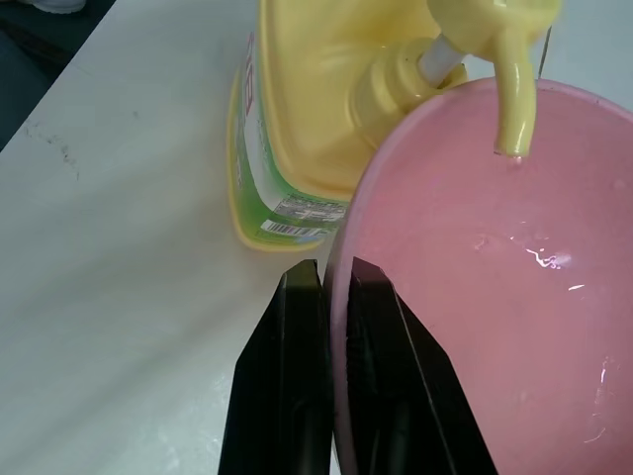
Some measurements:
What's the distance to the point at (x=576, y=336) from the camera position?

The point at (x=576, y=336) has a depth from the camera of 14.8 cm.

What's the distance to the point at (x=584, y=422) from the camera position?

The point at (x=584, y=422) has a depth from the camera of 14.2 cm.

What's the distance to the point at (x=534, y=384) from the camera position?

The point at (x=534, y=384) has a depth from the camera of 14.3 cm.

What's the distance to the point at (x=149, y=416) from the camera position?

The point at (x=149, y=416) has a depth from the camera of 23.5 cm.

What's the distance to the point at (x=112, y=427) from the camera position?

The point at (x=112, y=427) has a depth from the camera of 22.8 cm.

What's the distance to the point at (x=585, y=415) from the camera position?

The point at (x=585, y=415) has a depth from the camera of 14.3 cm.

